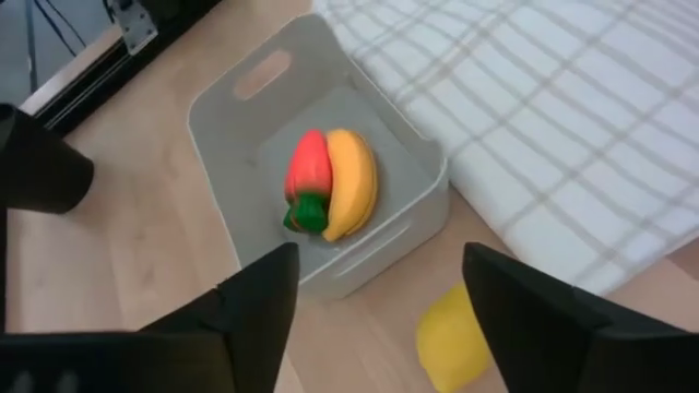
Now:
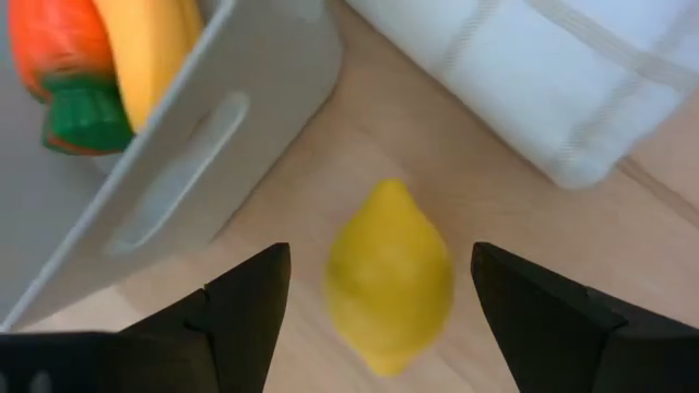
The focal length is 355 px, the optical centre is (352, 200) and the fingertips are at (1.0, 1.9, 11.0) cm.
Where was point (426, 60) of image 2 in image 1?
[495, 225]
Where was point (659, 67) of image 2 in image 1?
[615, 256]
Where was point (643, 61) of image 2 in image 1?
[608, 251]
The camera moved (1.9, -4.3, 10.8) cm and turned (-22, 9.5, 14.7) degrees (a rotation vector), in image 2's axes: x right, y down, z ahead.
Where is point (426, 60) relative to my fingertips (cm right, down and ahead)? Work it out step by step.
Match in image 1: (495, 225)
Lens distortion: small
Corrected for the turn = (495, 225) rotated by (22, -9.5, -14.7) degrees = (421, 57)
Disparity in x = 421 − 426 = -5 px, too small to triangulate
Depth by eye ≈ 12.0 cm
Right of the camera = (x − centre x) × depth ÷ focal length = (426 − 352) × 12.0 ÷ 355 = 2.5 cm
Down from the camera = (y − centre y) × depth ÷ focal length = (60 − 200) × 12.0 ÷ 355 = -4.7 cm
From the fingertips = (right, down, depth) − fingertips = (2.5, -4.7, 12.0) − (1.0, 1.9, 11.0) = (1.5, -6.6, 1.0) cm
Between the fingers? no
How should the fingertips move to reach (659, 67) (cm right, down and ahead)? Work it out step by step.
Match in image 1: (615, 256)
Lens distortion: small
Corrected for the turn = (615, 256) rotated by (22, -9.5, -14.7) degrees = (531, 62)
Disparity in x = 531 − 659 = -128 px
Pixels from centre = 531 − 352 = 179 px
Depth = (focal length × move right − pixels from centre × move ahead) ÷ disparity = (355 × 1.9 − 179 × 10.8) ÷ (-128) = (674.5 − 1933.2) ÷ (-128) = -1258.7 ÷ (-128) = 9.8 cm
Right of the camera = (x − centre x) × depth ÷ focal length = (659 − 352) × 9.8 ÷ 355 = 8.5 cm
Down from the camera = (y − centre y) × depth ÷ focal length = (67 − 200) × 9.8 ÷ 355 = -3.7 cm
From the fingertips = (right, down, depth) − fingertips = (8.5, -3.7, 9.8) − (1.0, 1.9, 11.0) = (7.5, -5.6, -1.2) cm
Between the fingers? no
